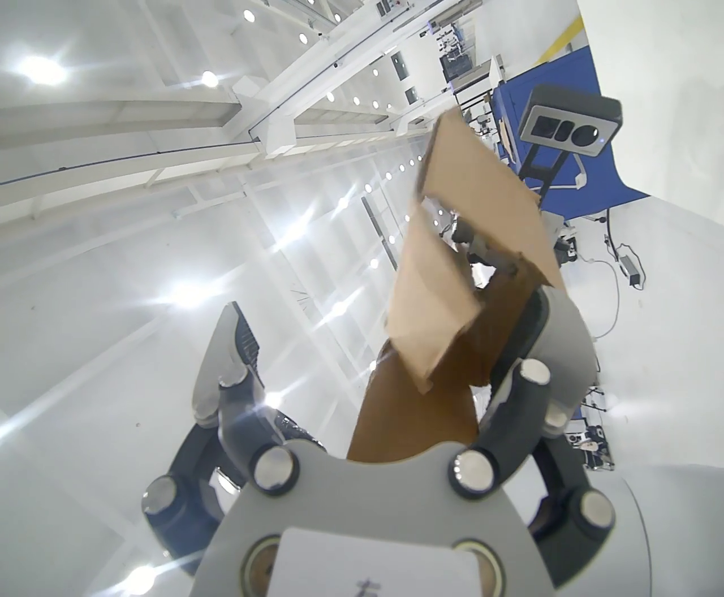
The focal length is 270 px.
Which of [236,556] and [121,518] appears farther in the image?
[121,518]

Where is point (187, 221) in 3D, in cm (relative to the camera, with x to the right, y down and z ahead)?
(-264.3, -98.4, 372.7)

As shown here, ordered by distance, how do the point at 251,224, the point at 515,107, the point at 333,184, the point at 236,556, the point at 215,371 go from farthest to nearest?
the point at 333,184
the point at 251,224
the point at 515,107
the point at 215,371
the point at 236,556

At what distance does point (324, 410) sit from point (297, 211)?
3528 millimetres

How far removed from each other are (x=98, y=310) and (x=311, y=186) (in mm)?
3936

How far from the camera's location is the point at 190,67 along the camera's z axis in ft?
11.60

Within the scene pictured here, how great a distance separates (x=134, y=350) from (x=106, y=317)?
0.49 metres

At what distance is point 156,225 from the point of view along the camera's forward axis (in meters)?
3.45

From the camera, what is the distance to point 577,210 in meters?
1.13

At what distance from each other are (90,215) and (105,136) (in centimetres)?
101.5

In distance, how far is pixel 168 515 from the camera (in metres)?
0.06

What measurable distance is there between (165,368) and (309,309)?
2181mm

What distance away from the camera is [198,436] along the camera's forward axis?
7.8 centimetres

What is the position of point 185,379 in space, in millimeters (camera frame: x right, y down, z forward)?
(-2423, 1146, 3373)

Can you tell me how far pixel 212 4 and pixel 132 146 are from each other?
286.4 cm

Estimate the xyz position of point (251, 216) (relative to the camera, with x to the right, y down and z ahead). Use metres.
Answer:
(-1.984, -1.220, 4.400)

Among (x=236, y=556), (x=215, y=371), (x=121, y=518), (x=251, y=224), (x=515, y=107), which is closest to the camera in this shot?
(x=236, y=556)

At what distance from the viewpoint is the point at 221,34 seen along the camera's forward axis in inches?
155.59

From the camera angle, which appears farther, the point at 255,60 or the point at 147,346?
the point at 255,60

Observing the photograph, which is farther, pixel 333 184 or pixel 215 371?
pixel 333 184

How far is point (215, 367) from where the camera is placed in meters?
0.09

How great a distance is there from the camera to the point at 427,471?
60 millimetres

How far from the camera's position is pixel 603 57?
1.585 ft
